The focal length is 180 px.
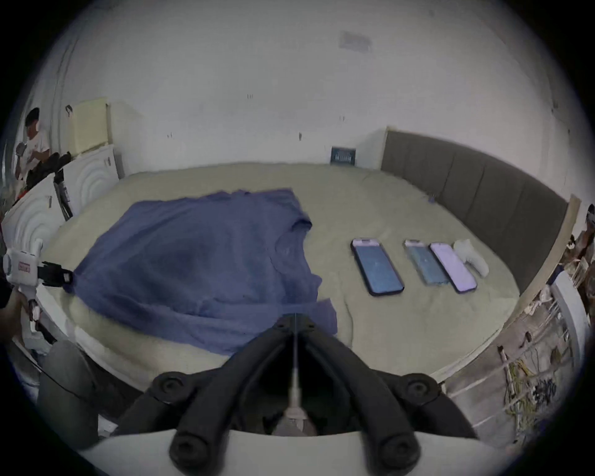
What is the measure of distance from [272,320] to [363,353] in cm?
13.1

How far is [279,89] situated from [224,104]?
0.37 meters

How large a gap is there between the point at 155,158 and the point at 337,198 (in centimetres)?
142.0

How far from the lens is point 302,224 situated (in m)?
0.42

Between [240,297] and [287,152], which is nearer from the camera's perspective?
[240,297]

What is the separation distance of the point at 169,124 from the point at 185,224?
44.19 inches

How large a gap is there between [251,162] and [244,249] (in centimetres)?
91.4

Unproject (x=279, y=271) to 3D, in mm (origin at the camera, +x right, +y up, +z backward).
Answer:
(-32, -58, -300)

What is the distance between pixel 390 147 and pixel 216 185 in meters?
1.03

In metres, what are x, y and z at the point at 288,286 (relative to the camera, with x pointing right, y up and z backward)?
(-0.014, -0.077, -0.275)

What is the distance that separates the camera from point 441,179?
53.4 cm

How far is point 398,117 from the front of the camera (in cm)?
94.3

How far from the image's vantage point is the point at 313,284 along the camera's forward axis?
276 millimetres

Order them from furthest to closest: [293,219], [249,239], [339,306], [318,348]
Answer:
[293,219]
[249,239]
[339,306]
[318,348]

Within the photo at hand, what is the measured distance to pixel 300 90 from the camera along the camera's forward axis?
86.3 cm

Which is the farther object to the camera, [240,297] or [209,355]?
[240,297]

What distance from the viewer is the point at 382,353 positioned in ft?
0.62

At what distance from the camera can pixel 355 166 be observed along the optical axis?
1.17 meters

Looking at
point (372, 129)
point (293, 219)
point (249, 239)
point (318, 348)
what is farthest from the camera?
point (372, 129)

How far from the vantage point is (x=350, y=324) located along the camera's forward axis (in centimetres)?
23.0

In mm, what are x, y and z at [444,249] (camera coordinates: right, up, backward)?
(386, -30, -358)

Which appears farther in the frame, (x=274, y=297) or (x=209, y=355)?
(x=274, y=297)

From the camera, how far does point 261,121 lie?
0.97 m
